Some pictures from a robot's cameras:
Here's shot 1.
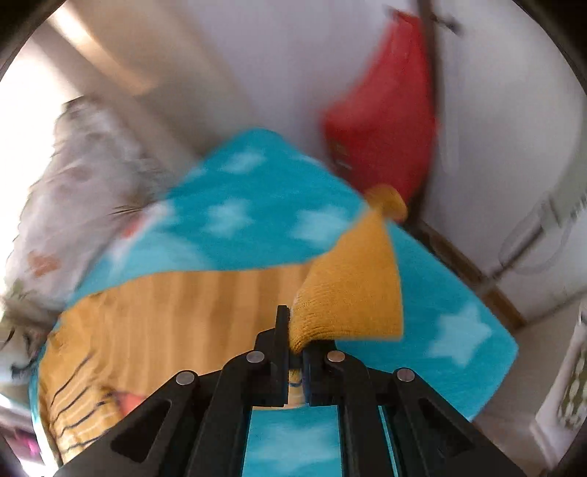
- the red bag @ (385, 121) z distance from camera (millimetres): 340
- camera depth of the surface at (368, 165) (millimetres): 402
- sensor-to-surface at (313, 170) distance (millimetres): 257
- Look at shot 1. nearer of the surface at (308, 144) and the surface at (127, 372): surface at (127, 372)
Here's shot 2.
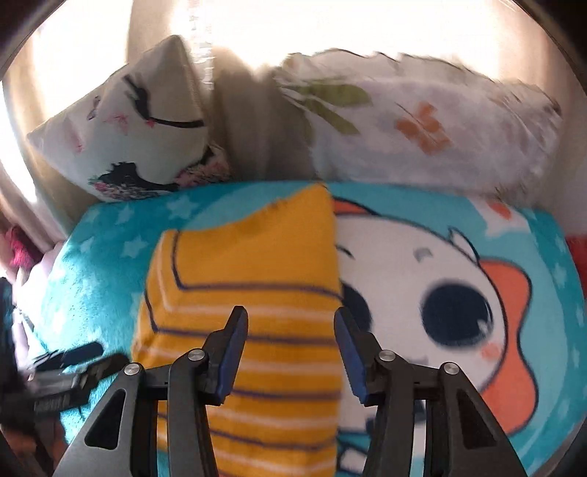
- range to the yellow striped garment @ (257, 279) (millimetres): 189
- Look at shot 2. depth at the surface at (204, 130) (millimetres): 269
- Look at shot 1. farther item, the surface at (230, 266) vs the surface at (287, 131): surface at (287, 131)
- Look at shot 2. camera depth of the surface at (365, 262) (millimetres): 255
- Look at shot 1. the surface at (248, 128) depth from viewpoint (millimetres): 378
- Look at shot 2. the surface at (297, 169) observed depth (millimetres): 377
